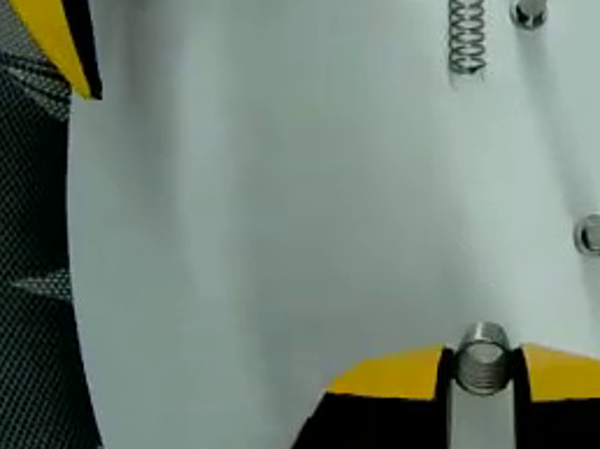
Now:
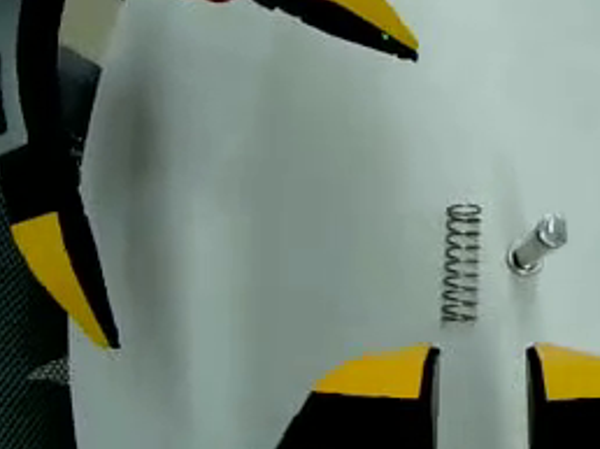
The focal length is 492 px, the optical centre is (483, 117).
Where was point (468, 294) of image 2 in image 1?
[475, 57]
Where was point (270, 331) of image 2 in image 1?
[271, 117]
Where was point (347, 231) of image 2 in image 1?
[350, 10]
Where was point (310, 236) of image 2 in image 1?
[312, 19]
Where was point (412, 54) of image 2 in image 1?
out of view
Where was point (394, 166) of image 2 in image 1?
out of view
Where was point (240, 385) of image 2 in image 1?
[238, 180]
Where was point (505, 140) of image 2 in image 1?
out of view
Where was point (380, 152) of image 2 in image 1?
out of view
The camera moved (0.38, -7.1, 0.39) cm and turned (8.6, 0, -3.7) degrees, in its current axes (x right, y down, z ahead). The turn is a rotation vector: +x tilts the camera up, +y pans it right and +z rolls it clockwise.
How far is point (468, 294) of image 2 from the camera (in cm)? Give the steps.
Match in image 1: (475, 57)
Lens distortion: too large to triangulate
Estimated depth ≈ 20.5 cm
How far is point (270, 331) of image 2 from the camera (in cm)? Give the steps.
Match in image 1: (271, 117)
Lens distortion: too large to triangulate
Estimated depth ≈ 18.8 cm
